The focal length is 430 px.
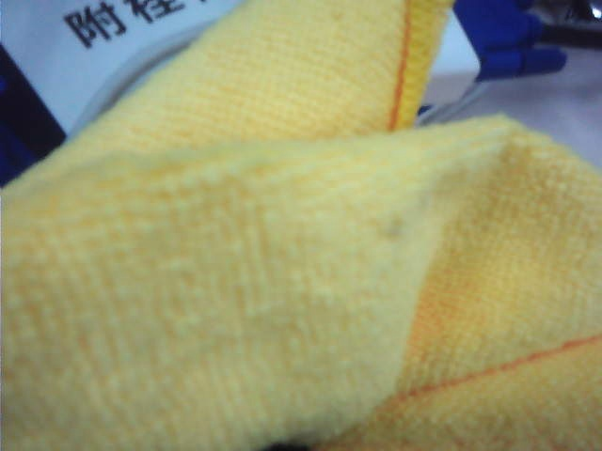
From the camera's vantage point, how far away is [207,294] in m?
0.07

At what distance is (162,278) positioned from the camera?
0.07 meters

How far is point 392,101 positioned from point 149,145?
0.05 m

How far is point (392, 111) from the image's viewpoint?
0.09 metres

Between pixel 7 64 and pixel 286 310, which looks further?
pixel 7 64

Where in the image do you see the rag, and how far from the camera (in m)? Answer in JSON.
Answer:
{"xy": [282, 263], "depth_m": 0.074}

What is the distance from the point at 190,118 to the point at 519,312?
0.260ft

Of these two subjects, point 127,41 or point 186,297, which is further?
point 127,41

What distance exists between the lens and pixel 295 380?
0.08 m

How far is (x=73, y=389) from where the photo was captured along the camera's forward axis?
0.07 metres

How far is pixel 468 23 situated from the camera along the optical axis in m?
0.12

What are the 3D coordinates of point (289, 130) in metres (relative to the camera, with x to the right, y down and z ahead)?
(-0.004, -0.018, 0.081)

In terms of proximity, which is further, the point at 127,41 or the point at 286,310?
the point at 127,41

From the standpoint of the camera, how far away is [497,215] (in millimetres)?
93

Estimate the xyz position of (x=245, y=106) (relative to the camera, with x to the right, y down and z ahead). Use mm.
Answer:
(-12, -22, 79)

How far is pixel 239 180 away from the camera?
0.07 metres

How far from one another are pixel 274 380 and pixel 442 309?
0.134 ft

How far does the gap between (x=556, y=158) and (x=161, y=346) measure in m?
0.08
